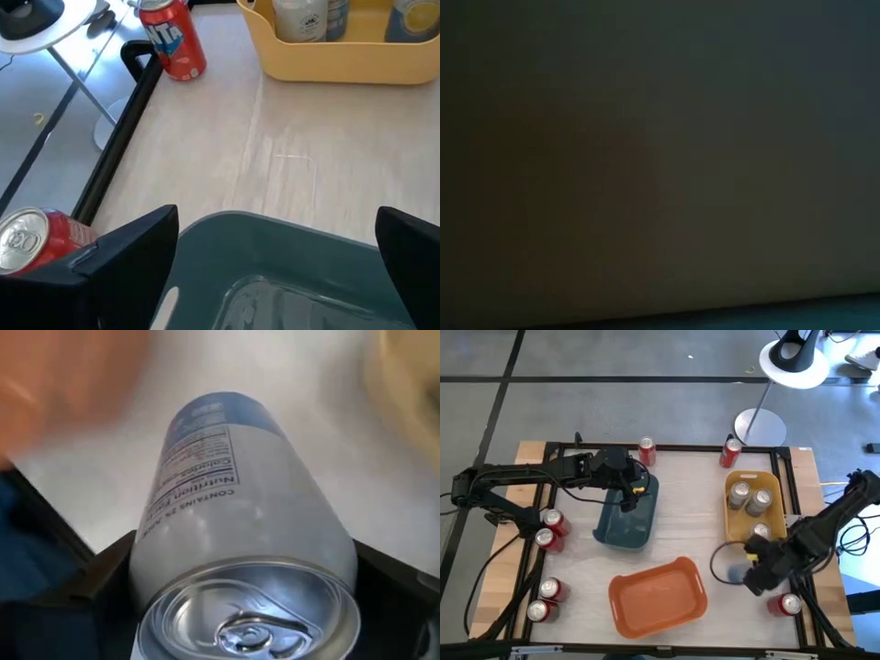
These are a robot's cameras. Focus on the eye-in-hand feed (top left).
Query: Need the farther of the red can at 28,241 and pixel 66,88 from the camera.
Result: Pixel 66,88.
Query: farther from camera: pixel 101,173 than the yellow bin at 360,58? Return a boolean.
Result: True
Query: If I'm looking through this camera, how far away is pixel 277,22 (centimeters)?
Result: 37.0 centimeters.
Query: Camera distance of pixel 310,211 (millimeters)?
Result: 331 millimeters.
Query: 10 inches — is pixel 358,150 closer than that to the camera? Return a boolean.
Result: False
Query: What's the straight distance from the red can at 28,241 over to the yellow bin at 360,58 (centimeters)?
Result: 38.7 centimeters.
